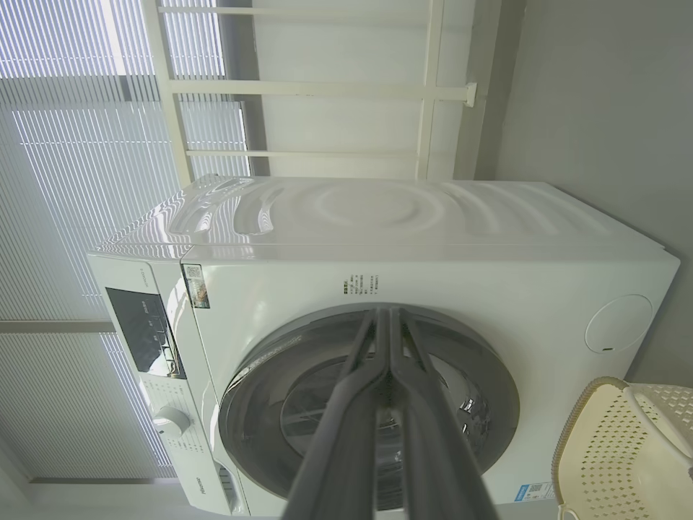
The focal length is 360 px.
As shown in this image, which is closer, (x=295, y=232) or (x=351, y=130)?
(x=295, y=232)

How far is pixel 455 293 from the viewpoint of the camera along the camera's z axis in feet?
1.582

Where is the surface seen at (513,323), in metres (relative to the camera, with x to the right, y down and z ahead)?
(0.248, 0.095, 0.502)

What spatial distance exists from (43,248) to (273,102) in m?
1.267

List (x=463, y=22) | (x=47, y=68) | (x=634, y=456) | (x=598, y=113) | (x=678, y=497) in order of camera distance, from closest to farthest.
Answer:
(x=678, y=497) → (x=634, y=456) → (x=598, y=113) → (x=463, y=22) → (x=47, y=68)

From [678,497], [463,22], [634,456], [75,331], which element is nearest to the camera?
[678,497]

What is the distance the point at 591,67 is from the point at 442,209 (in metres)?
0.460

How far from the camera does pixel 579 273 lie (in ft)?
1.533

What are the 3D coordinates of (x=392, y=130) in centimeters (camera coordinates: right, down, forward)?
(17.1, -48.2, 135.0)

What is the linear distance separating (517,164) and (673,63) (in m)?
0.542

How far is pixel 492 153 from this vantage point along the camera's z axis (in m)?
1.180

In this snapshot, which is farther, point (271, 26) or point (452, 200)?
point (271, 26)

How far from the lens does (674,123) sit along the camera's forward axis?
0.506m

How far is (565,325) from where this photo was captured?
19.78 inches

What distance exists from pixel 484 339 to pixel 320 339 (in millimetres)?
234

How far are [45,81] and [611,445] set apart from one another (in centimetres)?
207.5

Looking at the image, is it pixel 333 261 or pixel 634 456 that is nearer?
pixel 333 261

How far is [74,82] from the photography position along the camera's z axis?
1.442m

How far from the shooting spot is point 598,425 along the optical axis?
1.690 ft

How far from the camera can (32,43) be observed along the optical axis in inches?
54.77

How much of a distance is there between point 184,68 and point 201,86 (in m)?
0.168

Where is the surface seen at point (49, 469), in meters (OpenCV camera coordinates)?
(-1.863, 1.311, 2.198)

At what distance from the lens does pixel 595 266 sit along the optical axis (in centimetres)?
46.4
